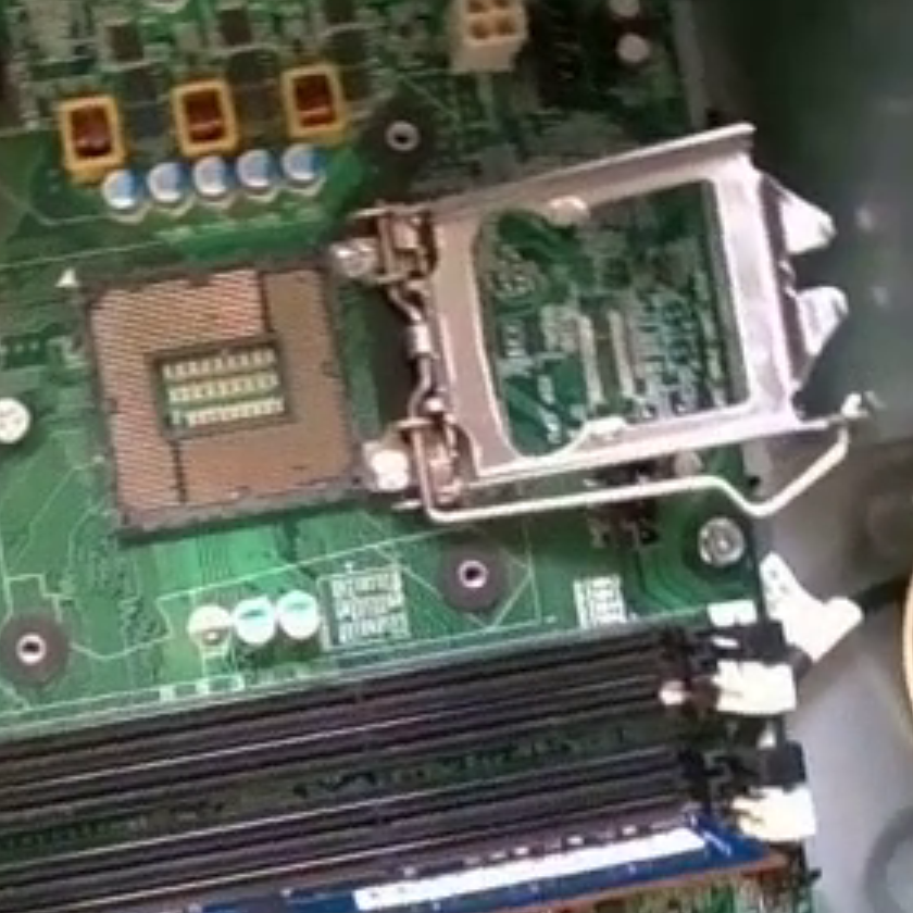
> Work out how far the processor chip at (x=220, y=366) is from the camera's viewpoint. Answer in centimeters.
It's about 21.6 cm away.
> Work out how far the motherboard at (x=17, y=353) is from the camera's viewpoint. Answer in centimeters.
It's about 21.5 cm away.
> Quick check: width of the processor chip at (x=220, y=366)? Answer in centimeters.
4.0 cm or so.
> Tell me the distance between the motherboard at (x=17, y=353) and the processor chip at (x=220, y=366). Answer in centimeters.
About 3.4 cm, straight-line.
